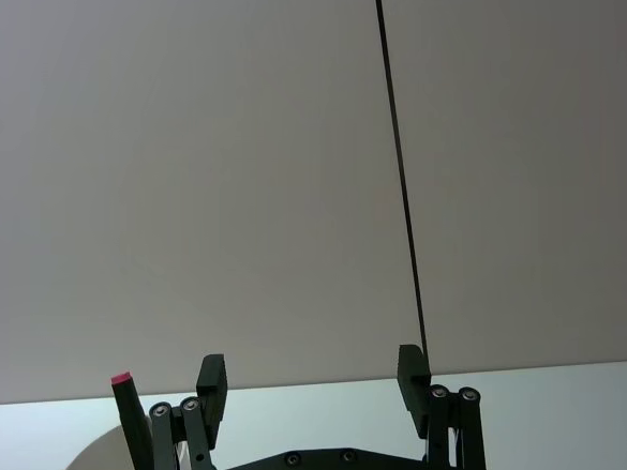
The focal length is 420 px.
<question>For the surface at [258, 318] and the surface at [321, 201], whose distance to the camera is larger?</question>
<answer>the surface at [258, 318]</answer>
<question>What depth would a depth sensor at the camera report for the surface at [69, 394]? (in meters)</question>
<answer>0.553 m</answer>
<question>What is the distance between the camera and the surface at [404, 303]? (in meters)</question>
<answer>0.419 m</answer>
<question>Work out how far the surface at [496, 277] is from the camera's viewpoint. (in meters)</question>
<answer>0.393 m</answer>
<question>What depth would a depth sensor at the camera report for the surface at [429, 342]? (in meters)</question>
<answer>0.437 m</answer>
<question>What's the z-distance of the surface at [451, 285] from the camera? (in meters)</question>
<answer>0.403 m</answer>
